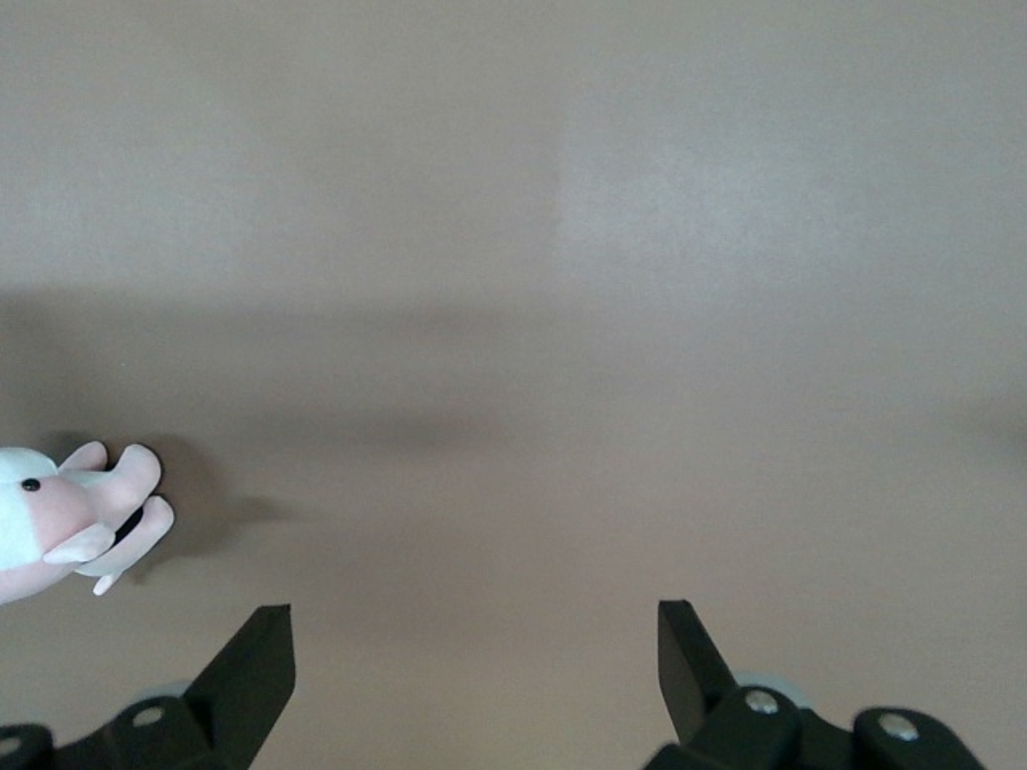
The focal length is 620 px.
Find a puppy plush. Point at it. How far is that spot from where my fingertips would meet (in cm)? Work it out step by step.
Where the fingertips would meet: at (476, 613), depth ≈ 16.4 cm
Puppy plush: at (73, 522), depth ≈ 47.5 cm
Ahead = object depth - fingertip depth = 47.5 - 16.4 = 31.1 cm
Right of the fingertips ≈ -33.3 cm
Down from the fingertips ≈ 4.4 cm
Straight-line distance = √(ahead² + right² + down²) = √(31.1² + (-33.3)² + 4.4²) = 45.8 cm
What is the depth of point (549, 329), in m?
0.532
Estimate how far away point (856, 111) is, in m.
0.477
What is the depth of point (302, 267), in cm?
53.9
